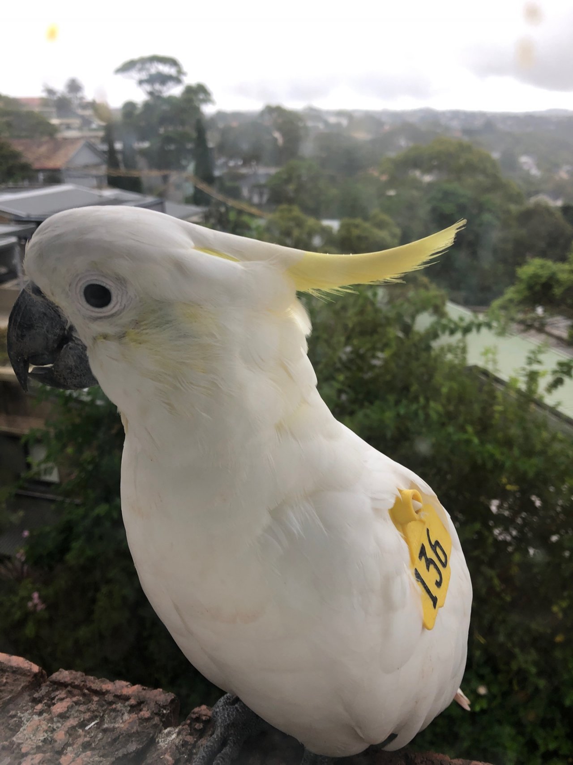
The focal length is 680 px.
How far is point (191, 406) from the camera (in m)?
0.264
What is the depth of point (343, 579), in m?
0.284
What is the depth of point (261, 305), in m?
0.271
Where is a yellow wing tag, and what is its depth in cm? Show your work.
Position in the image: (425, 550)
Opposite edges: (411, 489), (432, 626)
Size in the image = √((432 − 411)² + (626 − 489)²) = 139 px
Physical size ≈ 6.5 cm
Distance from the camera = focal length × physical size / size in the image = 680 × 6.5 / 139 = 31.8 cm
